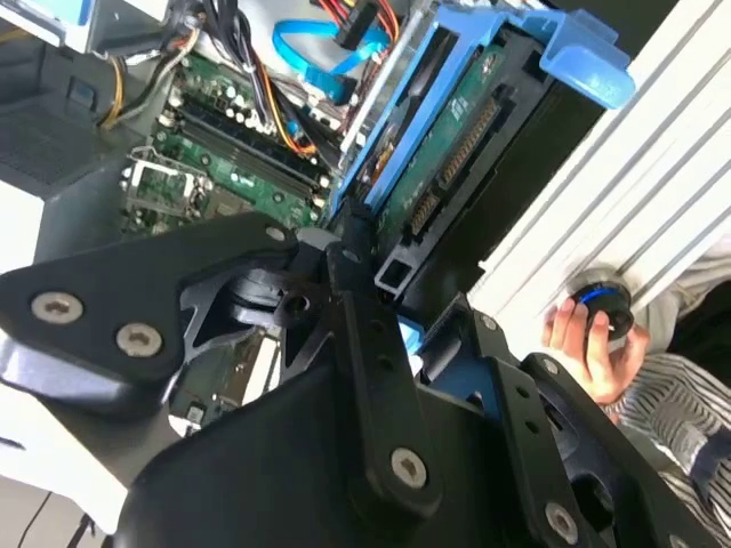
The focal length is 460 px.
What is the Euclidean distance between the spot at pixel (265,201) and the spot at pixel (19,142)? (Unit: mm) Roughly is fine. Leave out the unit. Answer: 195
Depth to the spot at pixel (652,272), please. (Unit: mm) Roughly is fine. Leave out the unit. Answer: 484
Which sits further from the lens, the spot at pixel (632,329) or the spot at pixel (272,101)? Answer: spot at pixel (632,329)
Which lies at the greater depth: the spot at pixel (61,129) or the spot at pixel (265,201)? Answer: spot at pixel (265,201)
Of the spot at pixel (274,466) and the spot at pixel (19,142), which has the smaller depth? Answer: spot at pixel (274,466)
